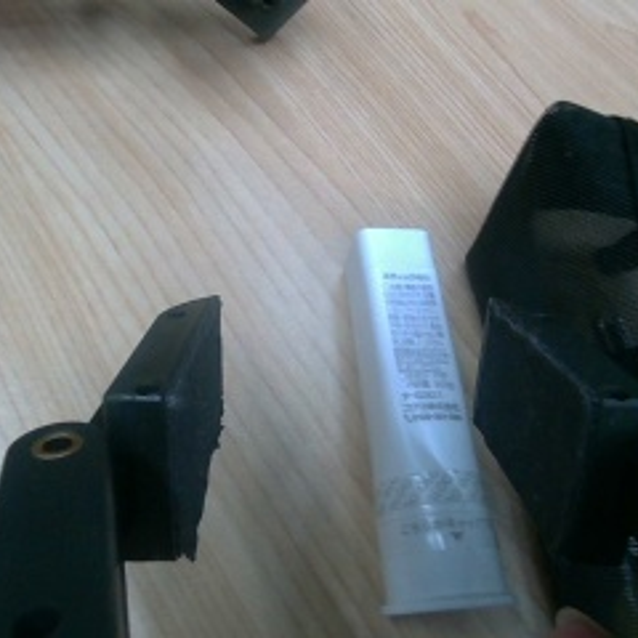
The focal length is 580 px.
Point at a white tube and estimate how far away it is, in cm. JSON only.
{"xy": [442, 567], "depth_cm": 10.8}
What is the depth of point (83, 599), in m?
0.05
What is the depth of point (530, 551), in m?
0.14
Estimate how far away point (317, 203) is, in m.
0.17
